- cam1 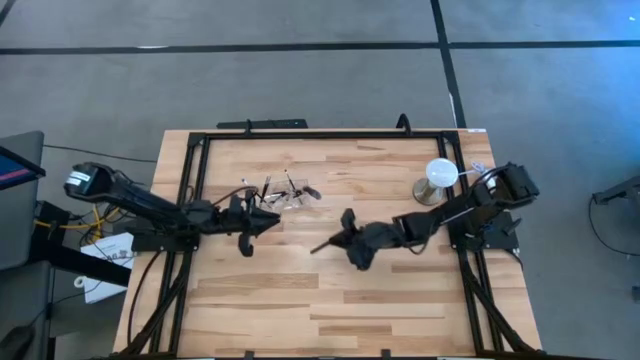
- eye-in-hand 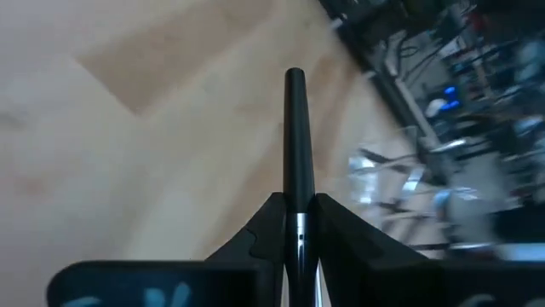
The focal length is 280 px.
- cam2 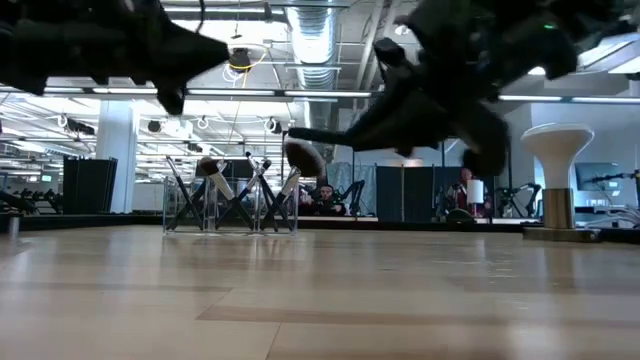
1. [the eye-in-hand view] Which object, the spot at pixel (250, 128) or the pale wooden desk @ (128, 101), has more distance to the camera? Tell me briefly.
the spot at pixel (250, 128)
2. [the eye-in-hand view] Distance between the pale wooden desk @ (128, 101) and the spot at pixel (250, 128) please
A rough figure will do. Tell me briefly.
About 4in apart.
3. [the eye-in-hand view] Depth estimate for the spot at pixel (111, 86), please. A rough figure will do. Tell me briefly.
Close to 7in.
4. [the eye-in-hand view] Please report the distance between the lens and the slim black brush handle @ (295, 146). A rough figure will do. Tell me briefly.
Approximately 4in.
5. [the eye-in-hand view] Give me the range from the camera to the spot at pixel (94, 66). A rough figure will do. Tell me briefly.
About 7in.
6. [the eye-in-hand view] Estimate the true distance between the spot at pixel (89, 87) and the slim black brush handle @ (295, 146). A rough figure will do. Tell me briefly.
Roughly 5in in a straight line.
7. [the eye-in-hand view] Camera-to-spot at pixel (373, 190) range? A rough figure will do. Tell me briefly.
That's 15in.
